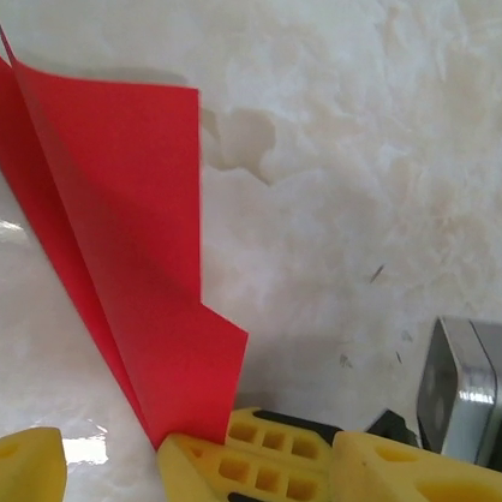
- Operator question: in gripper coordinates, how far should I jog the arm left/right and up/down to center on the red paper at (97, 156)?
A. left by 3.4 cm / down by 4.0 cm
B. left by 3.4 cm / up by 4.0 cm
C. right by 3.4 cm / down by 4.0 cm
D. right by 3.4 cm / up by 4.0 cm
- B. left by 3.4 cm / up by 4.0 cm
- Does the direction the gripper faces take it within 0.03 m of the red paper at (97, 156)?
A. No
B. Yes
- A. No
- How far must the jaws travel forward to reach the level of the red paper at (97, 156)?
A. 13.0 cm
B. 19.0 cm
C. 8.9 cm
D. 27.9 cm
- C. 8.9 cm
